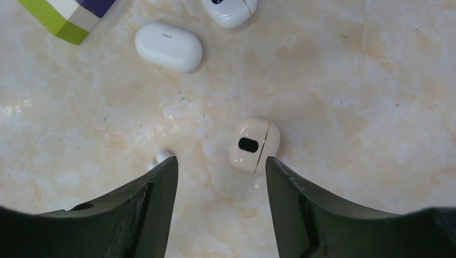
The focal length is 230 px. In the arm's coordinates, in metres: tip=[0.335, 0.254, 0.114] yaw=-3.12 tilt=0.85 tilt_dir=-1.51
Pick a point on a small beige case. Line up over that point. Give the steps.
Small beige case: pixel (255, 140)
Going straight down, the gripper lands at: (227, 148)
Offset right in the image ≈ 0.027 m
Offset up in the image ≈ 0.010 m
Image right, in the arm's axes = (cos(yaw), sin(yaw)) = (cos(-3.12), sin(-3.12)) = (-1.000, -0.022)
Image up, in the arm's axes = (-sin(yaw), cos(yaw)) = (0.022, -1.000)
Move = offset right × image right + offset up × image up = 0.027 × (-1.000, -0.022) + 0.010 × (0.022, -1.000) = (-0.027, -0.011) m
Target = tip + move = (0.335, 0.254) + (-0.027, -0.011) = (0.308, 0.243) m
Length of the move = √((-0.027)² + (-0.011)²) = 0.029 m
Already lined up (within 0.02 m)? 0.029 ≥ 0.02, so no
